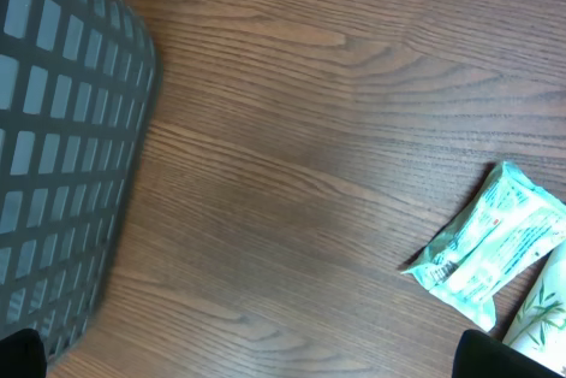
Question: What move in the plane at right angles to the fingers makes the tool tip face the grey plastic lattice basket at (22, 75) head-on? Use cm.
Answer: Left 11.3 centimeters / up 4.9 centimeters

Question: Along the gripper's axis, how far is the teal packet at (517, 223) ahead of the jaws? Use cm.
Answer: About 20.0 centimeters

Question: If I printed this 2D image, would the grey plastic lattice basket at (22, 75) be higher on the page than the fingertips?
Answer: Yes

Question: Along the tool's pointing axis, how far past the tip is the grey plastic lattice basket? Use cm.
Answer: About 14.0 centimeters

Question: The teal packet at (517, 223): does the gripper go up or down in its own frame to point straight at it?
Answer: Down

